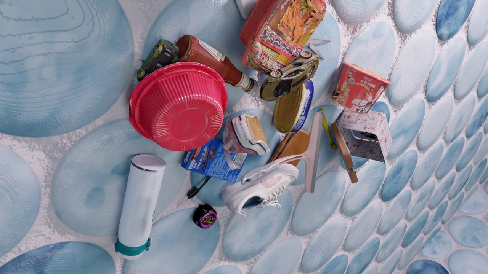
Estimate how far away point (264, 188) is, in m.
0.875
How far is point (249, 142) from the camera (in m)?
0.723
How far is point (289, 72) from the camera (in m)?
0.721
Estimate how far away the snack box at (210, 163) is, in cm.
80.3
